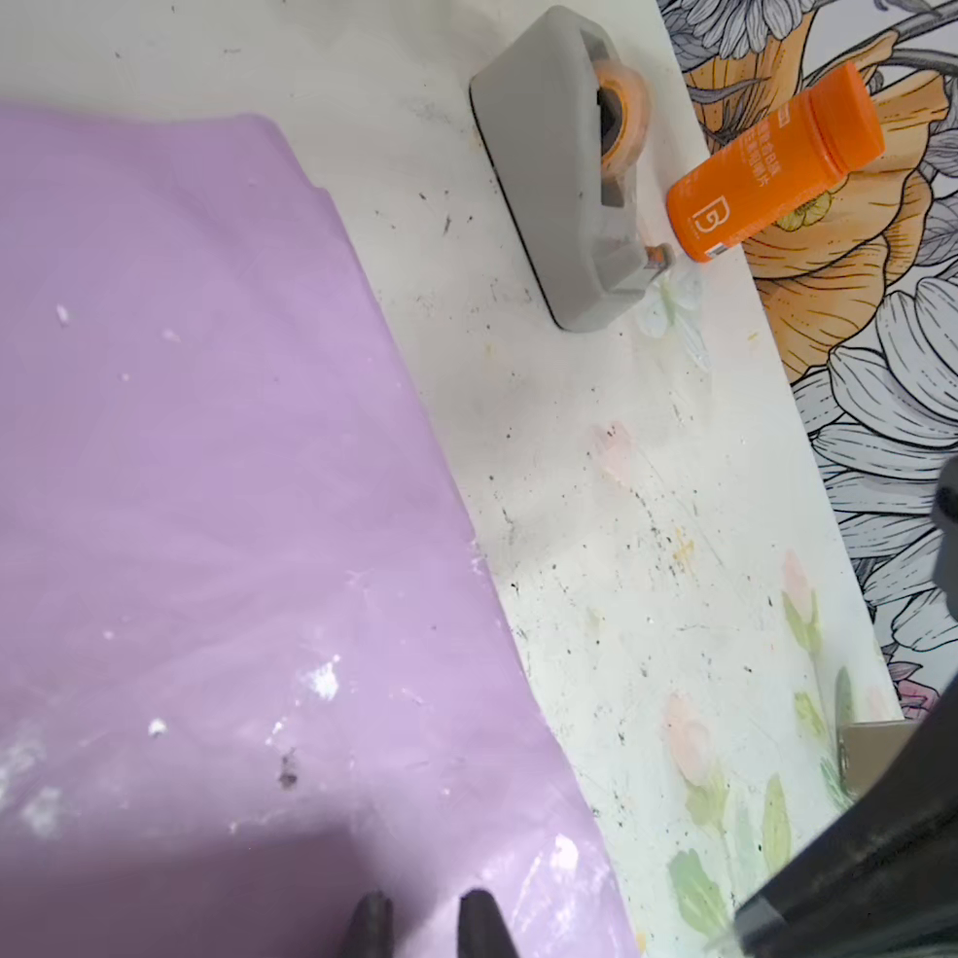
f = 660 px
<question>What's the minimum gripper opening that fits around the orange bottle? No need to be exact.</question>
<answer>Roughly 0.05m</answer>
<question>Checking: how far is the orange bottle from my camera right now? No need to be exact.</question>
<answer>Roughly 0.37m</answer>
